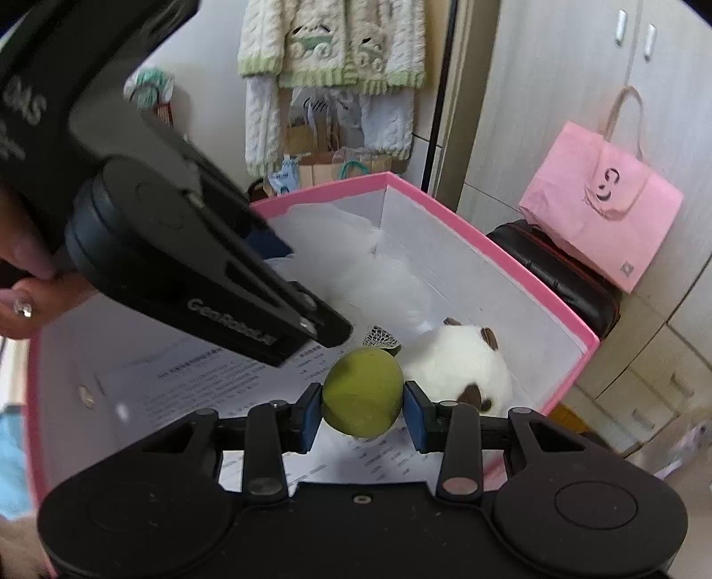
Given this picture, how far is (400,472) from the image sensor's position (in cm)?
20.4

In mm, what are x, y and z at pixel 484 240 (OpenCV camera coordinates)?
(82, -49, 206)

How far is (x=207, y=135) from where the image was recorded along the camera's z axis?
1217mm

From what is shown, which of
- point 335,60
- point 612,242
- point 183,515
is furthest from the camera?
point 335,60

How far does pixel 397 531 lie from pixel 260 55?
3.104ft

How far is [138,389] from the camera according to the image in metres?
0.215

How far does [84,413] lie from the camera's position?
0.157 metres

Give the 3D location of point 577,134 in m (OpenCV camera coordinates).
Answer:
(0.473, -0.395, 0.527)

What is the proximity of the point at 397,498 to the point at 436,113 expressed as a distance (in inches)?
29.72

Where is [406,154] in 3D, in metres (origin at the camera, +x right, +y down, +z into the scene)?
(0.171, -0.592, 1.117)

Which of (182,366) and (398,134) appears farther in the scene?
(398,134)

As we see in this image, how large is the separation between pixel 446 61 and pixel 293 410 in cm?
72.7

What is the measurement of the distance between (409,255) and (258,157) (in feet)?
2.802

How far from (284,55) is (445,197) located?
699 mm

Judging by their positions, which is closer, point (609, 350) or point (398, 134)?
point (609, 350)

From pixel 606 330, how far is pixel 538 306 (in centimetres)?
56.3

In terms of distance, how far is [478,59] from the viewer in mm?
724

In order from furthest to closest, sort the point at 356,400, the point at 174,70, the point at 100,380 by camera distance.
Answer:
the point at 174,70
the point at 100,380
the point at 356,400

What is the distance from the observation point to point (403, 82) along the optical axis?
31.98 inches

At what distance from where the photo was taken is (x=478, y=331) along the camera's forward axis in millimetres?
205

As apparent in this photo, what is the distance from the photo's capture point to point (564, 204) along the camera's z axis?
57.5cm

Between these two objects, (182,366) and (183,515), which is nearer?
(183,515)

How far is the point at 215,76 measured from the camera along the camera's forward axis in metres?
1.036
